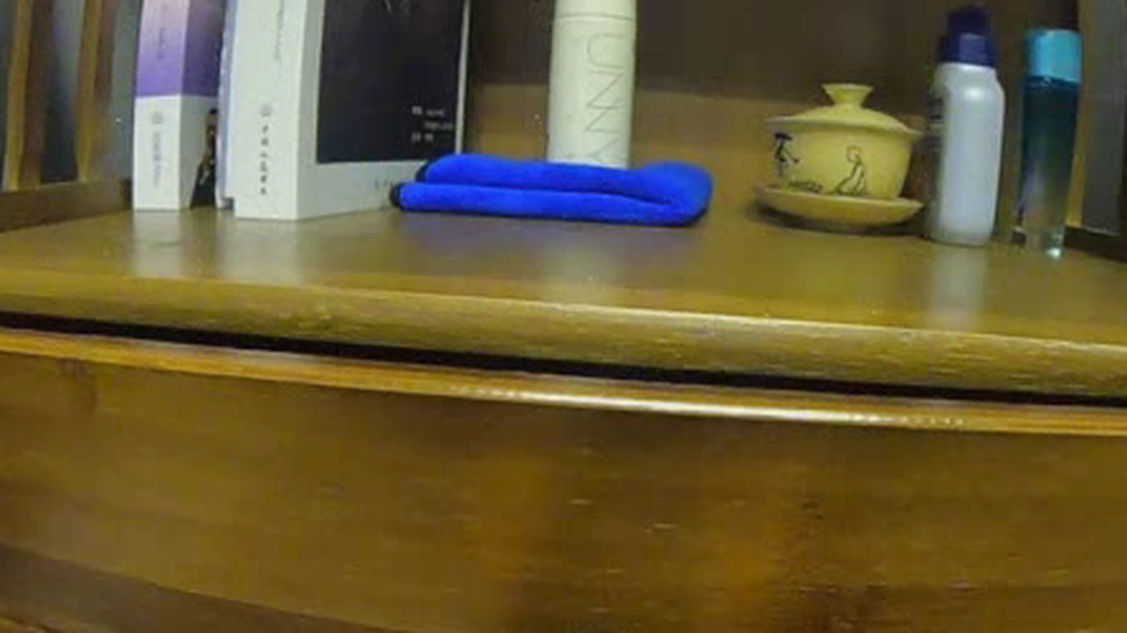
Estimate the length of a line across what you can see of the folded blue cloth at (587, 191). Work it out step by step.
True size ≈ 14.0 cm
Edge pixels: (407, 184), (710, 197)
Size in the image = √((710 − 407)² + (197 − 184)²) = 303 px
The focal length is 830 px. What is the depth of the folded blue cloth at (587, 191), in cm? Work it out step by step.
Depth = focal length × true size ÷ size in the image = 830 × 14.0 ÷ 303 = 38.3 cm
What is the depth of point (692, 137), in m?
0.505
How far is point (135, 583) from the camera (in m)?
0.159
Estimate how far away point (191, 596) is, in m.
0.158
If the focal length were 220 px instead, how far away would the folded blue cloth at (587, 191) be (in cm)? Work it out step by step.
Depth = focal length × true size ÷ size in the image = 220 × 14.0 ÷ 303 = 10.2 cm
